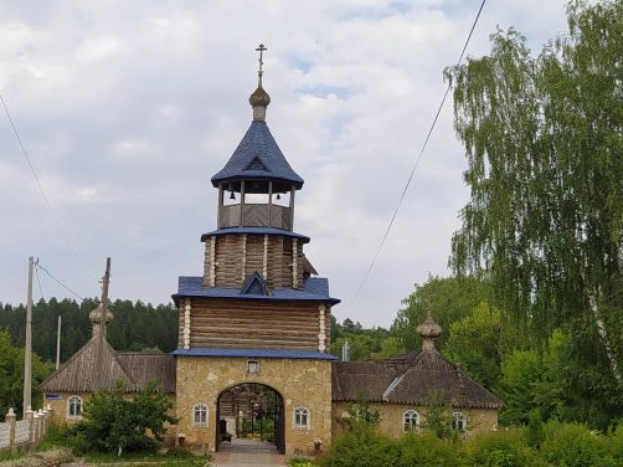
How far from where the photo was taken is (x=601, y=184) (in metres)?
23.9

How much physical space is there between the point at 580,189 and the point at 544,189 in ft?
2.84

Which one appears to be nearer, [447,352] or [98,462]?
[98,462]

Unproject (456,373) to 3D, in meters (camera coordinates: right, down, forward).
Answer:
(5.14, 5.09, 33.66)

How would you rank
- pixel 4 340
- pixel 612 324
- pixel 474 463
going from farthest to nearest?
pixel 4 340 → pixel 612 324 → pixel 474 463

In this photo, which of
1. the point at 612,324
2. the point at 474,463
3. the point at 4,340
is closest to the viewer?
the point at 474,463

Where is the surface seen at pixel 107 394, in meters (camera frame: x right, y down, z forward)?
(-6.41, 5.06, 27.70)

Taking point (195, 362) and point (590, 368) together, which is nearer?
point (590, 368)

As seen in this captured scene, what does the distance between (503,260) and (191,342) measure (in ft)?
39.3

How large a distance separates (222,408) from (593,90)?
133ft

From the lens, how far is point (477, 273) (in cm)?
2588

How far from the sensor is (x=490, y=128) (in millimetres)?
25387

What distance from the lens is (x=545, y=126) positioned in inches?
976

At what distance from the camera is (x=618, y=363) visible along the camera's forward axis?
80.1 ft

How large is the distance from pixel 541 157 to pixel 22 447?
16.3 metres

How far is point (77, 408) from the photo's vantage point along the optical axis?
3211 cm

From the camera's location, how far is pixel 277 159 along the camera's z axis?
34572 mm

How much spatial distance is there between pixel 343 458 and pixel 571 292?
11.3 m

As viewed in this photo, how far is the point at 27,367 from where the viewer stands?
28034 millimetres

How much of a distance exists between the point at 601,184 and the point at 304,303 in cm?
1181

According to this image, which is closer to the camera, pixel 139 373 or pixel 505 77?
pixel 505 77

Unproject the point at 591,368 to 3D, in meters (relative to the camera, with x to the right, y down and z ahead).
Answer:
(7.19, 3.54, 24.71)

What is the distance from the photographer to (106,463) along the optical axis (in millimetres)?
24675
